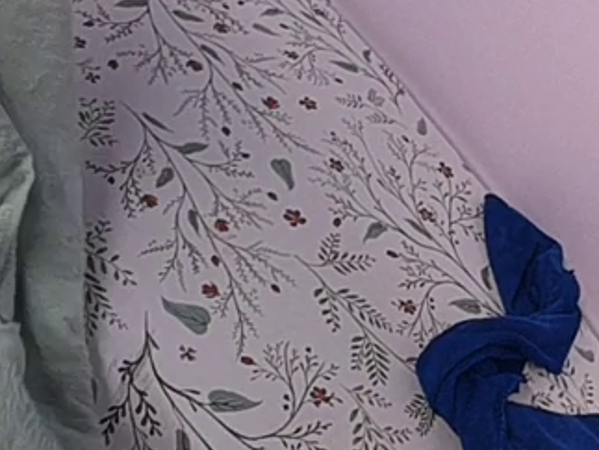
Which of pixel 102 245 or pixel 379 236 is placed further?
pixel 379 236

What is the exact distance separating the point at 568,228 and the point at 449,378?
0.837 ft

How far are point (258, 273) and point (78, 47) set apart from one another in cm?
24.8

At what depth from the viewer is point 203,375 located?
0.36 metres

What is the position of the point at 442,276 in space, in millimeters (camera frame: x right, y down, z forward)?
(115, 42, 500)

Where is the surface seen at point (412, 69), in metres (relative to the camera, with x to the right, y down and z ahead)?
(0.124, -0.171, 0.673)

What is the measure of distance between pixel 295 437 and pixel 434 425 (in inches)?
4.13

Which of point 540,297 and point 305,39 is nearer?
point 540,297

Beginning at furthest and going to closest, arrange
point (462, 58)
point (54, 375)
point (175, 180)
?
point (462, 58)
point (175, 180)
point (54, 375)

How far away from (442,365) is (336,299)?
0.09 metres

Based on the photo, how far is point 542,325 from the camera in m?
0.45

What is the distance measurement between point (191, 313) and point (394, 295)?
15.9 cm

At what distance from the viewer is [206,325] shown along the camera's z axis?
0.39 metres

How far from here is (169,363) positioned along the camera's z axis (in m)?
0.36

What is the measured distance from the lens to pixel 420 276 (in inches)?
19.23

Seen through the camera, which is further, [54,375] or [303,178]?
[303,178]

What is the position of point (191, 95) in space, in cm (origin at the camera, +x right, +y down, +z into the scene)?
(-8.9, -10.8, 51.1)

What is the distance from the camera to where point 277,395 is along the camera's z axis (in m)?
0.37

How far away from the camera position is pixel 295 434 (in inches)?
14.28

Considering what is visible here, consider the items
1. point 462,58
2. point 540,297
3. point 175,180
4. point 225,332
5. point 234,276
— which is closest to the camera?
point 225,332

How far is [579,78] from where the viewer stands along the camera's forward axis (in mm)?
530

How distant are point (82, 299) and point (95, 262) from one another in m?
0.04

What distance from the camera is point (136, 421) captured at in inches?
12.89
